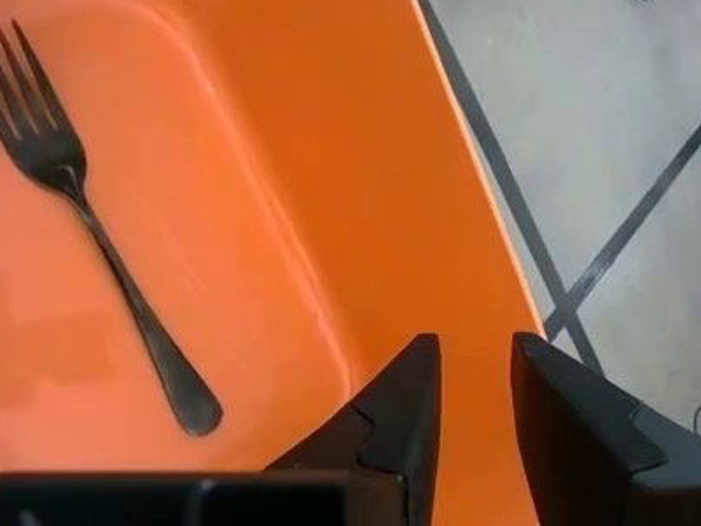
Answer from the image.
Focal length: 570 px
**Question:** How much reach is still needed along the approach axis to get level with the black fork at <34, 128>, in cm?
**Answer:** 12.3 cm

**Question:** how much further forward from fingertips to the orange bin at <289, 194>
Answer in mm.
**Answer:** 167 mm

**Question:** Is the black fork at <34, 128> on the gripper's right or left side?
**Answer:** Left

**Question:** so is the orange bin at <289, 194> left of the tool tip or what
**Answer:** Yes

